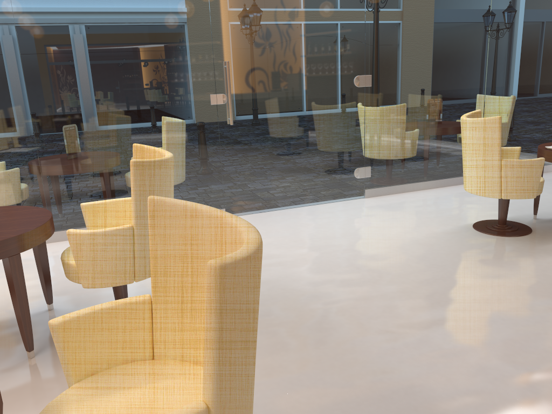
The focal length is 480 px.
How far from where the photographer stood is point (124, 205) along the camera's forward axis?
306 centimetres

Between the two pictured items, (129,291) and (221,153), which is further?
(221,153)

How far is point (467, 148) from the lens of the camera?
13.1 ft

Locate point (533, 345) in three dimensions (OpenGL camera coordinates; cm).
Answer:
(132, -71, -245)

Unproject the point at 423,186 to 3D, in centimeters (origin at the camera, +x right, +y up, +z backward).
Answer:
(177, 25, -571)

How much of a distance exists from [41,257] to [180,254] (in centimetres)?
180

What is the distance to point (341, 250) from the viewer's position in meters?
3.89

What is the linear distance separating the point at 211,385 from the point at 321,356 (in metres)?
1.46

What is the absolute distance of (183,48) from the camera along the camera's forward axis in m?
4.42

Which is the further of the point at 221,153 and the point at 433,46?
the point at 433,46

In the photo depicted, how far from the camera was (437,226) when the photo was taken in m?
4.37

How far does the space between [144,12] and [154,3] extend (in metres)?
0.12

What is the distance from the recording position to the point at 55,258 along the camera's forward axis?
4.00 m

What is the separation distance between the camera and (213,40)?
14.8 feet

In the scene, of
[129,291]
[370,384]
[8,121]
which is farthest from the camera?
[8,121]

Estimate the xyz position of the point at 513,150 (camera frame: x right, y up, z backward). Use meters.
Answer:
(2.15, 0.51, -4.32)

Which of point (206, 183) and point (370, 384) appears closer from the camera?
point (370, 384)

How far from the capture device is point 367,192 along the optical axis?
5.46 m

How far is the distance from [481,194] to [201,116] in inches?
103

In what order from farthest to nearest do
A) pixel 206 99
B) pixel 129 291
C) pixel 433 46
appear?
pixel 433 46
pixel 206 99
pixel 129 291

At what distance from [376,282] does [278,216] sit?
71.9 inches

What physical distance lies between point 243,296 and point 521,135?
19.7 feet

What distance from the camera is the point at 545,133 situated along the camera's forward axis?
20.3 ft
